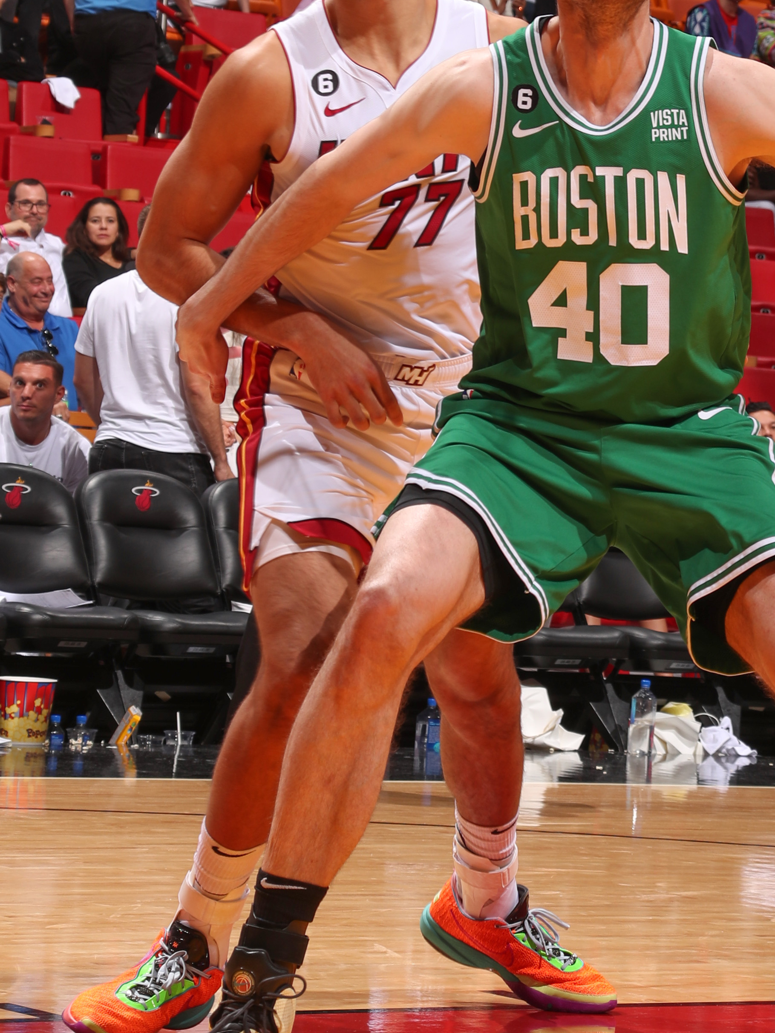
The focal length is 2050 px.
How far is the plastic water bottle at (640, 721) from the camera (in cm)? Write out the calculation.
Endpoints: (645, 678), (639, 754)
True span ≈ 32.4 cm
Apparent span = √((645 − 639)² + (754 − 678)²) = 76 px
Depth = focal length × true span ÷ apparent span = 2050 × 32.4 ÷ 76 = 873.9 cm
